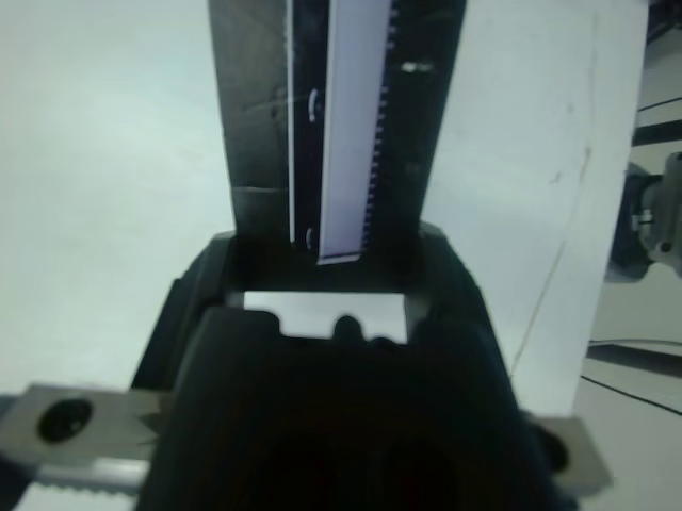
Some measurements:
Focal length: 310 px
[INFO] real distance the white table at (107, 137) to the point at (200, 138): 48 mm
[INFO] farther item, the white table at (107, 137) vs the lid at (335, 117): the white table
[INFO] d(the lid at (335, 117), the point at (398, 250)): 44 mm
